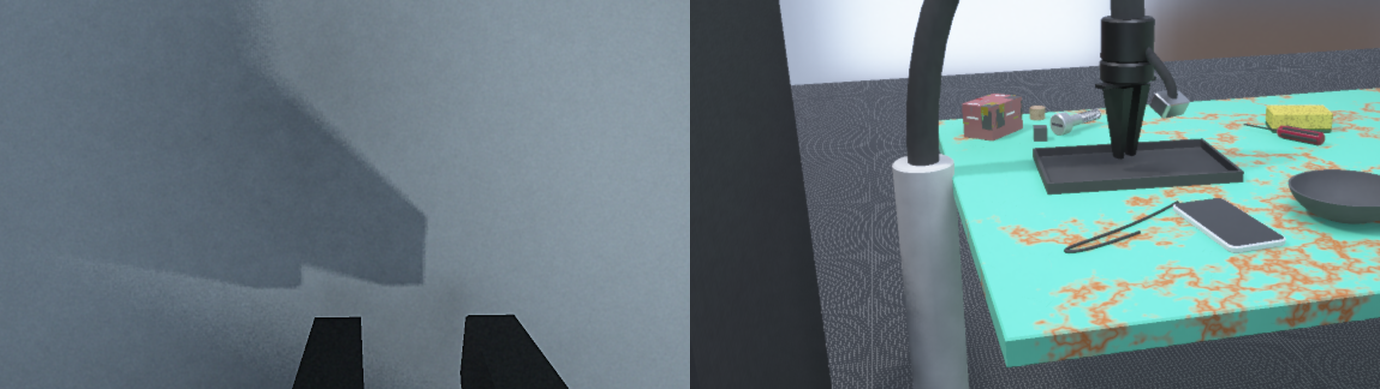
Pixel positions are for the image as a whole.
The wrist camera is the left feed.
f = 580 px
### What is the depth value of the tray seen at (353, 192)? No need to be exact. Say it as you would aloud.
one hundred five millimetres

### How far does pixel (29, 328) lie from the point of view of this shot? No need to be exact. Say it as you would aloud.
one hundred eighteen millimetres

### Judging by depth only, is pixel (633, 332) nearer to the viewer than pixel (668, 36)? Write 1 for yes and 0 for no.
0

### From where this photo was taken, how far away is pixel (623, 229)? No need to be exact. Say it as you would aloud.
one hundred nine millimetres

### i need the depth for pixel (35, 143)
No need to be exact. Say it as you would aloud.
one hundred millimetres

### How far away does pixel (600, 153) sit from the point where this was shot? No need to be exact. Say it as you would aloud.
one hundred two millimetres

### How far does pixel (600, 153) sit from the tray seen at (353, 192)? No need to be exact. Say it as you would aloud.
forty-four millimetres

